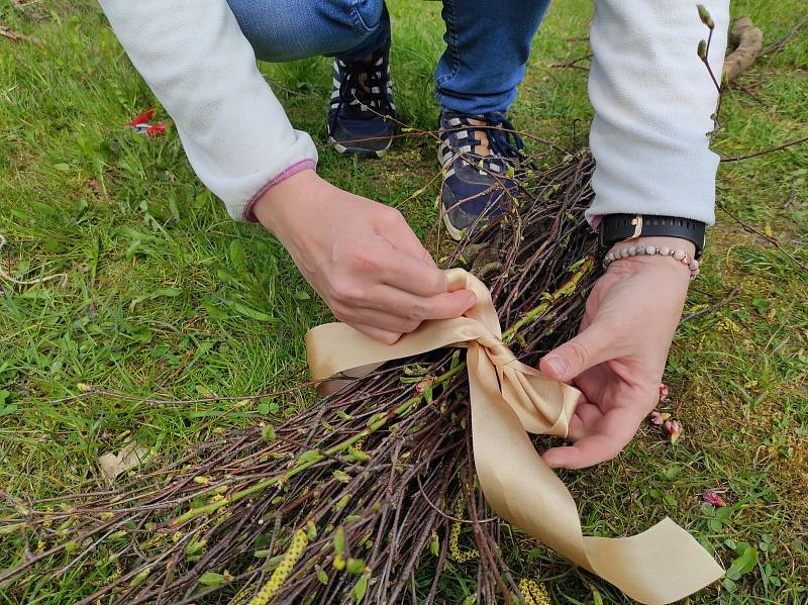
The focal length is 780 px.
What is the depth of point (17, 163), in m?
0.840
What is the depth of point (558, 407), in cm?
49.9
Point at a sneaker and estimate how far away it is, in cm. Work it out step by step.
Position in the image: (477, 169)
Edge pixels: (462, 238), (484, 114)
Span in pixels = √((484 - 462)² + (238 - 114)²) = 126 px
Actual span ≈ 12.6 cm
Distance = focal length × actual span / span in pixels = 780 × 12.6 / 126 = 78.0 cm
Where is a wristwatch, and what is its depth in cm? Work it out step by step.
Position in the image: (650, 228)
Edge pixels: (600, 226), (703, 231)
Span in pixels = √((703 - 600)² + (231 - 226)²) = 103 px
Actual span ≈ 6.9 cm
Distance = focal length × actual span / span in pixels = 780 × 6.9 / 103 = 52.3 cm
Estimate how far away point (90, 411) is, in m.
0.622
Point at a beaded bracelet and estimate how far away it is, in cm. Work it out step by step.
Position in the image: (652, 251)
Edge pixels: (606, 255), (698, 262)
Span in pixels = √((698 - 606)² + (262 - 255)²) = 92 px
Actual span ≈ 6.2 cm
Distance = focal length × actual span / span in pixels = 780 × 6.2 / 92 = 52.6 cm
